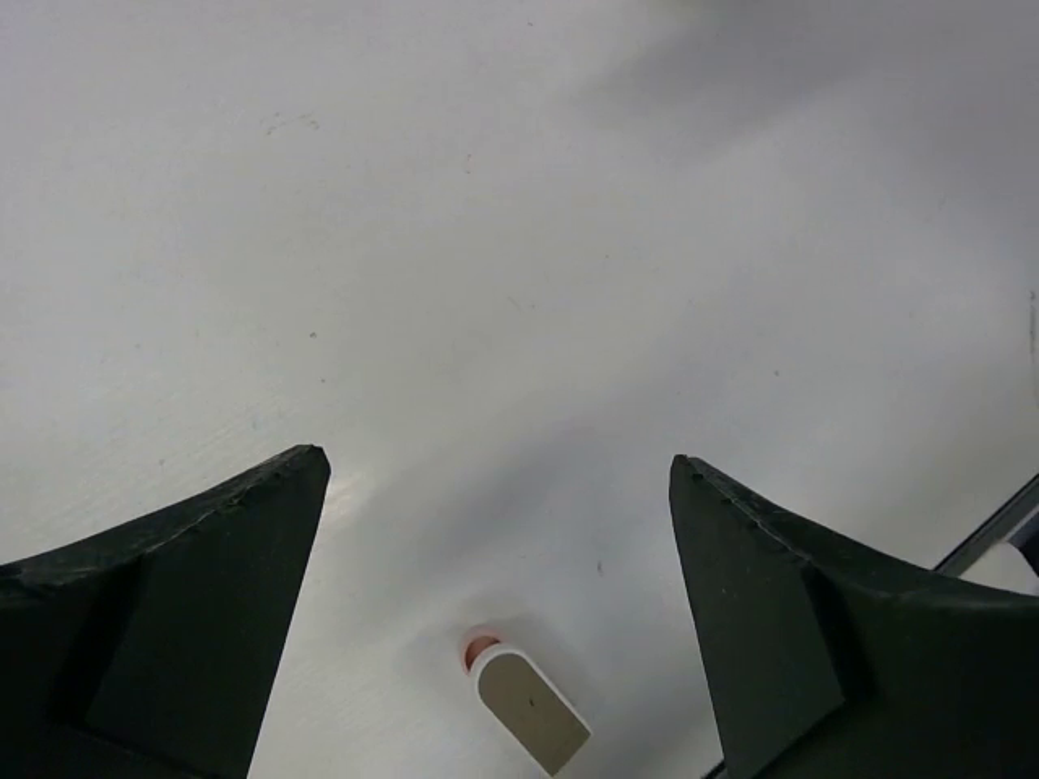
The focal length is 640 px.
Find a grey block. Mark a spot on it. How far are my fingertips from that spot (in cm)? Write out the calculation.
Where the fingertips would meet: at (493, 466), depth ≈ 14.9 cm
Grey block: at (528, 708), depth ≈ 25.8 cm
Forward = object depth - fingertip depth = 25.8 - 14.9 = 10.9 cm
Right of the fingertips ≈ 1.0 cm
Down from the fingertips ≈ 11.1 cm
Distance = sqrt(forward^2 + right^2 + down^2) = sqrt(10.9^2 + 1.0^2 + 11.1^2) = 15.6 cm
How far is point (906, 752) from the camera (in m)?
0.063
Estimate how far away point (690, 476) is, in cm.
13.1
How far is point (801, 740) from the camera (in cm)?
8.1
